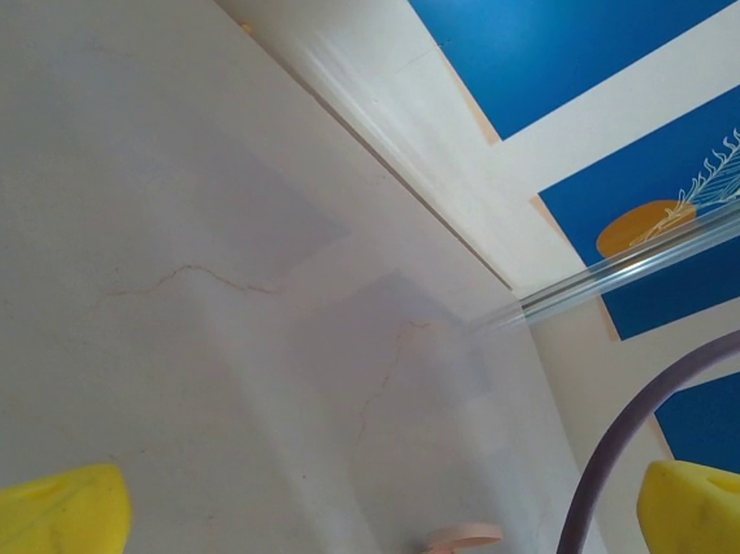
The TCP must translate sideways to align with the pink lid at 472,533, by six centimetres to the right.
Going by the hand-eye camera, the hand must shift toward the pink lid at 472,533 down.
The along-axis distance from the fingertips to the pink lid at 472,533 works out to fifteen centimetres.
